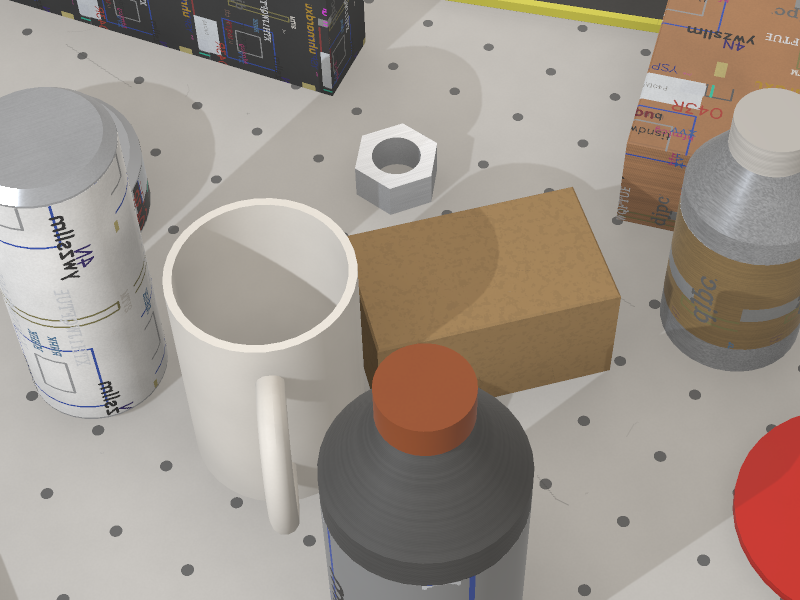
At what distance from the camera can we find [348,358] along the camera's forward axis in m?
0.556

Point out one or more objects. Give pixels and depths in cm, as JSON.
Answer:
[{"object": "bottle", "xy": [739, 240], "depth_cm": 57.0}, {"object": "box", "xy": [492, 291], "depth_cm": 59.5}]

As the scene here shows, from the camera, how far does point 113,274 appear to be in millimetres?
560

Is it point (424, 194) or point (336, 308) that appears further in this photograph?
point (424, 194)

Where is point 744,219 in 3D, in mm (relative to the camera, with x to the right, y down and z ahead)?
(121, -28, 567)

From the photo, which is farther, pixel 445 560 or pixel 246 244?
pixel 246 244

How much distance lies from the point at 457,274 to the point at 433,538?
0.497 feet

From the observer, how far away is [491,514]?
475 millimetres

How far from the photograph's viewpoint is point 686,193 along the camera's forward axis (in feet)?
1.912

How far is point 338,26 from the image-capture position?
70.1 cm

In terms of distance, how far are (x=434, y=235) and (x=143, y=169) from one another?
0.134 meters

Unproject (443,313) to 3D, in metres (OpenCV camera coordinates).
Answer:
(0.016, 0.005, 0.589)

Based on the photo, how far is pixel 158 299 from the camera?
657 millimetres

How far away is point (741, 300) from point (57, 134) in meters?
0.252

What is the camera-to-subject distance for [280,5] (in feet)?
2.263

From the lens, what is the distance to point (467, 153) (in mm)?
702

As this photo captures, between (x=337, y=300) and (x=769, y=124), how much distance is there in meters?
0.164
